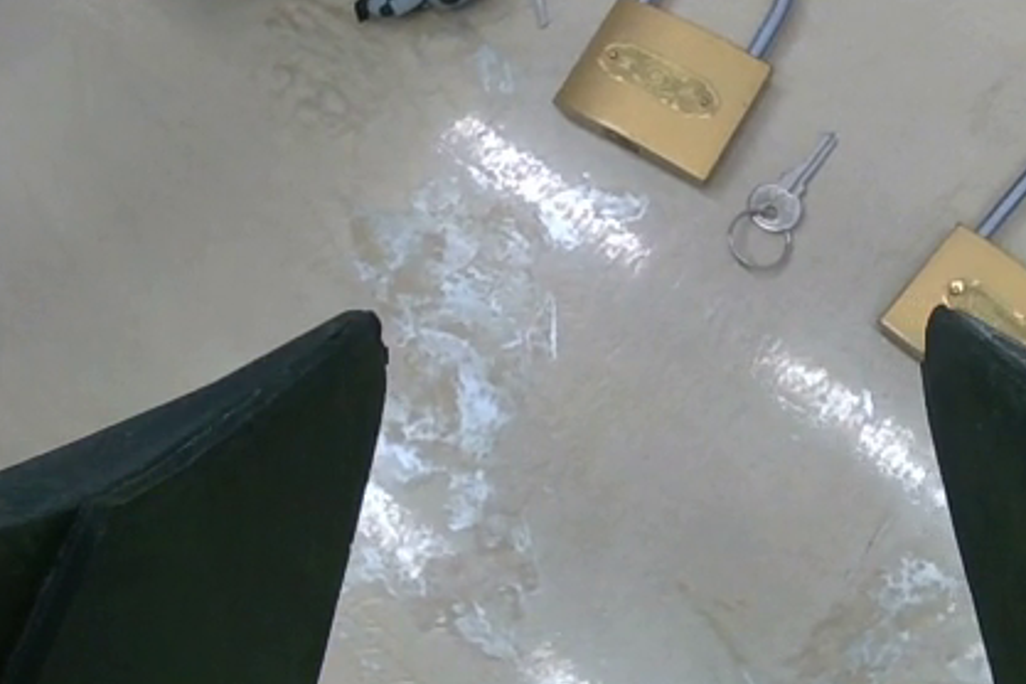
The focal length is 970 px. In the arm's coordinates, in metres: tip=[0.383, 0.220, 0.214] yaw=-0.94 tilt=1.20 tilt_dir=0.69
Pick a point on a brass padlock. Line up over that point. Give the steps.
Brass padlock: pixel (658, 82)
Going straight down, the gripper lands at: (732, 445)
Error right in the image ~ -0.024 m
Error up in the image ~ 0.129 m
Image right, in the arm's axes = (cos(yaw), sin(yaw)) = (cos(-0.94), sin(-0.94)) = (0.590, -0.808)
Image up, in the arm's axes = (-sin(yaw), cos(yaw)) = (0.808, 0.590)
Move = error right * image right + error up * image up = -0.024 * (0.590, -0.808) + 0.129 * (0.808, 0.590) = (0.090, 0.096) m
Goal = tip + move = (0.383, 0.220) + (0.090, 0.096) = (0.473, 0.316) m
Length of the move = sqrt(0.090**2 + 0.096**2) = 0.132 m
Lined up before moving (within 0.02 m)? 0.132 >= 0.02, so no
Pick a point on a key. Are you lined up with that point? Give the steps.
Key: pixel (773, 200)
Going straight down, the gripper lands at: (732, 445)
Error right in the image ~ 0.016 m
Error up in the image ~ 0.087 m
Image right, in the arm's axes = (cos(yaw), sin(yaw)) = (cos(-0.94), sin(-0.94)) = (0.590, -0.808)
Image up, in the arm's axes = (-sin(yaw), cos(yaw)) = (0.808, 0.590)
Move = error right * image right + error up * image up = 0.016 * (0.590, -0.808) + 0.087 * (0.808, 0.590) = (0.080, 0.038) m
Goal = tip + move = (0.383, 0.220) + (0.080, 0.038) = (0.463, 0.258) m
Length of the move = sqrt(0.080**2 + 0.038**2) = 0.089 m
Lined up (within 0.02 m)? 0.089 >= 0.02, so no
